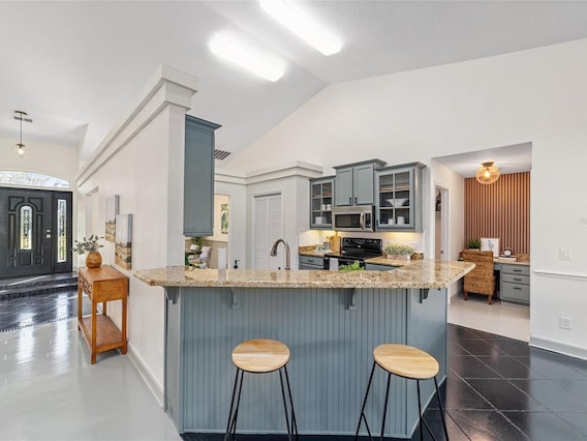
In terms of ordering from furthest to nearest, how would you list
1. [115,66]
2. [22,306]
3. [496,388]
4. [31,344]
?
[22,306], [115,66], [31,344], [496,388]

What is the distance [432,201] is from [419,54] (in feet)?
6.74

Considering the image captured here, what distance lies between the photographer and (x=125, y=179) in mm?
3156

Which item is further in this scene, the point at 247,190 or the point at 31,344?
the point at 247,190

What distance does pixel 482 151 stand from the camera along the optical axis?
151 inches

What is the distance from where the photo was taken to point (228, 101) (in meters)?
5.28

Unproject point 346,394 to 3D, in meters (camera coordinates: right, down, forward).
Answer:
(0.35, 1.15, 1.83)

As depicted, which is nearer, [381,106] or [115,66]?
[115,66]

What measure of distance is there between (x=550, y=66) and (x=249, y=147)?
18.3 ft

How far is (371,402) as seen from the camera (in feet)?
6.01

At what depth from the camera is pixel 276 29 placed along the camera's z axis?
12.0 feet

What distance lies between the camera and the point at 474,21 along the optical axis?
2976 mm

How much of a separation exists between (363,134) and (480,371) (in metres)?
3.82

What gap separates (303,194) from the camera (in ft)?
18.0

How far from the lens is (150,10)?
3.16 metres

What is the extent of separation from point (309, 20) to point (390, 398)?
150 inches

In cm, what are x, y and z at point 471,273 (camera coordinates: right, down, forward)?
(315, 94, 500)

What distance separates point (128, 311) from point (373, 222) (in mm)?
3620

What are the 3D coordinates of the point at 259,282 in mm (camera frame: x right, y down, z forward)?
(-191, 345, 1553)

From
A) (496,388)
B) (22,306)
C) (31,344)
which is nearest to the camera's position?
(496,388)

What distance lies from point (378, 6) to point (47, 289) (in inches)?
285

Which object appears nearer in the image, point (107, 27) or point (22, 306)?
point (107, 27)

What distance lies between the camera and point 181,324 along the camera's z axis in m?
1.82
